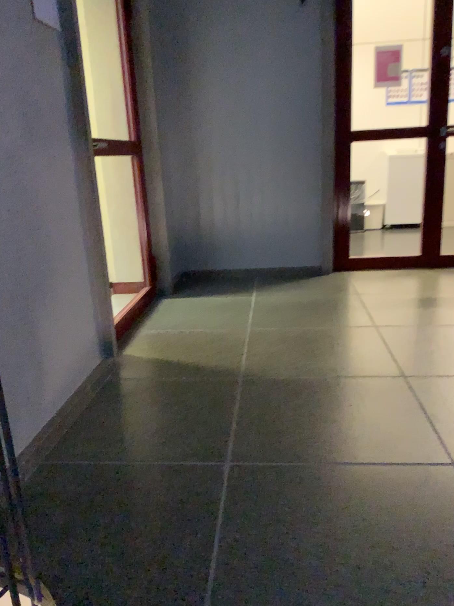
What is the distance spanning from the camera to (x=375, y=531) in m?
1.39

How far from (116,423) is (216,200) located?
253cm

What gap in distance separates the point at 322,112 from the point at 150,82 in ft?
4.30

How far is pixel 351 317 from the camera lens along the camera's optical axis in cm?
313

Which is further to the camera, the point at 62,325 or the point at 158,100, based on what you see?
the point at 158,100

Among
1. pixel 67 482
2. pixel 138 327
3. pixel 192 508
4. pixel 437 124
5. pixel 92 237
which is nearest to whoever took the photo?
pixel 192 508

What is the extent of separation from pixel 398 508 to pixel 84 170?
1790 mm

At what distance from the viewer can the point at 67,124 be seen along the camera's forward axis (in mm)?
2140

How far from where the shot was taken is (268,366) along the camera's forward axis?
8.16 feet

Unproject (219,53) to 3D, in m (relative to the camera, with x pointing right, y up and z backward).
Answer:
(-0.06, 1.87, -3.86)

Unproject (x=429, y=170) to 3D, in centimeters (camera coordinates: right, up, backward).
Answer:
(159, 104, -405)

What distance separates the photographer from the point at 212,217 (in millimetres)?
4207

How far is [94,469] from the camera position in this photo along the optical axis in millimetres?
1719

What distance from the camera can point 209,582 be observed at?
126 cm

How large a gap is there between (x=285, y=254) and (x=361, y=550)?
10.1 feet

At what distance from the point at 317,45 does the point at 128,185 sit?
5.58 ft

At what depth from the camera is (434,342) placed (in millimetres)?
2651

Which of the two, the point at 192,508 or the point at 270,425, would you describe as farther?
the point at 270,425

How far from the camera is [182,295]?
384 cm

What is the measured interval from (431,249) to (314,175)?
1.13 metres

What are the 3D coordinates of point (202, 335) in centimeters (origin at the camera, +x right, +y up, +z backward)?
(-14, -18, -296)

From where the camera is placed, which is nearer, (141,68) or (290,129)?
(141,68)

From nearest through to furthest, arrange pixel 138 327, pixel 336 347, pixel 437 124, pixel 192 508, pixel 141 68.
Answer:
pixel 192 508 → pixel 336 347 → pixel 138 327 → pixel 141 68 → pixel 437 124
